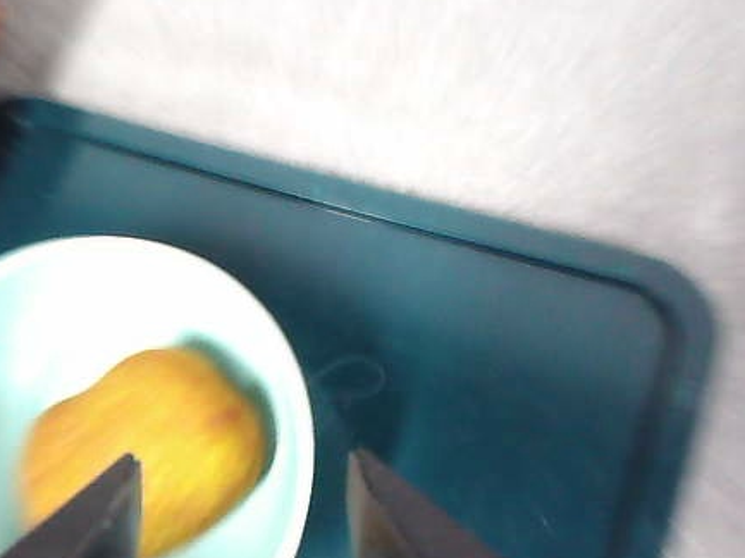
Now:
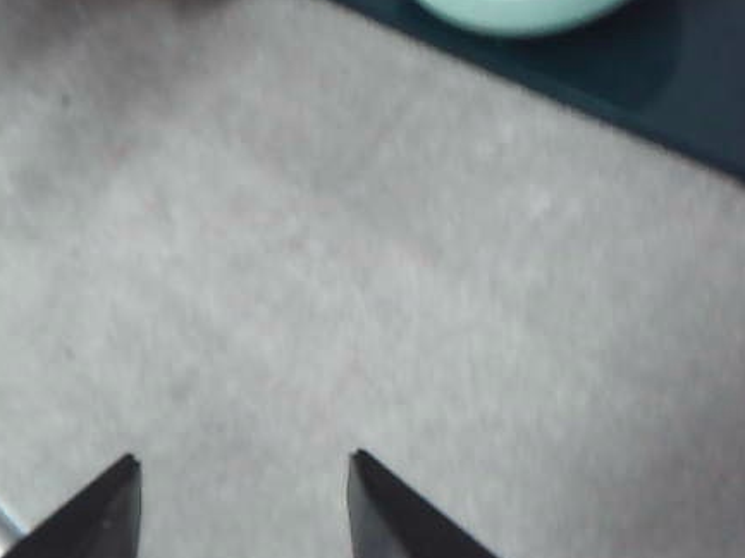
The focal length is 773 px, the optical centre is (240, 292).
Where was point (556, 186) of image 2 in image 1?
out of view
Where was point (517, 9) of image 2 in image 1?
out of view
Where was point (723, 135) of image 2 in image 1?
out of view
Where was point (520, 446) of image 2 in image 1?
out of view
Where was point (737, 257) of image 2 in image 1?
out of view
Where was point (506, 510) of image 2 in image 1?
out of view
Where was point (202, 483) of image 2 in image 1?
out of view
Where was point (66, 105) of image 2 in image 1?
out of view
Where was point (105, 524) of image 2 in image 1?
on the gripper
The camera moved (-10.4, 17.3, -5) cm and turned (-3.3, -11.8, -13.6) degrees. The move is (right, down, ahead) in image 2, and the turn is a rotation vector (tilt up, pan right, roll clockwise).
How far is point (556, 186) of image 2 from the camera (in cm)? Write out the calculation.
Same point in image 1: out of view, so can't triangulate
Depth ≈ 28.0 cm
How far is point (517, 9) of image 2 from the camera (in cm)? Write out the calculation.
Same point in image 1: out of view, so can't triangulate
Depth ≈ 25.8 cm
